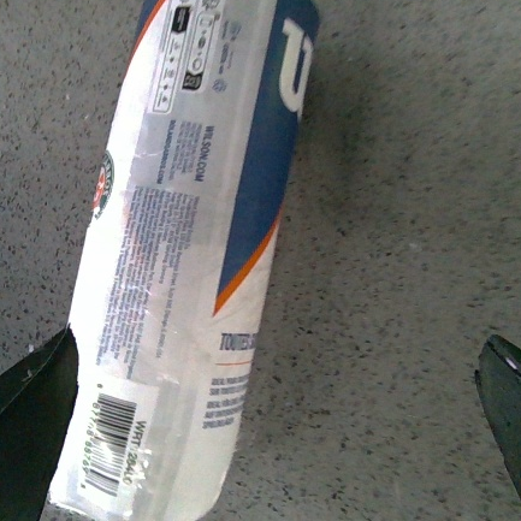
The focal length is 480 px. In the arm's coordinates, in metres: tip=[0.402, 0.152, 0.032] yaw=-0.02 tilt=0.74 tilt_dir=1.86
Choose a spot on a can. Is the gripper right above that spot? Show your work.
Can: at (179, 244)
Going straight down, the gripper lands at: (316, 333)
Error right in the image ≈ -0.037 m
Error up in the image ≈ 0.029 m
Image right, in the arm's axes = (cos(yaw), sin(yaw)) = (cos(-0.02), sin(-0.02)) = (1.000, -0.020)
Image up, in the arm's axes = (-sin(yaw), cos(yaw)) = (0.020, 1.000)
Move = error right × image right + error up × image up = -0.037 × (1.000, -0.020) + 0.029 × (0.020, 1.000) = (-0.036, 0.030) m
Target = tip + move = (0.402, 0.152) + (-0.036, 0.030) = (0.366, 0.182) m
Distance to move = √((-0.036)² + 0.030²) = 0.047 m
Lined up (within 0.02 m)? 0.047 ≥ 0.02, so no
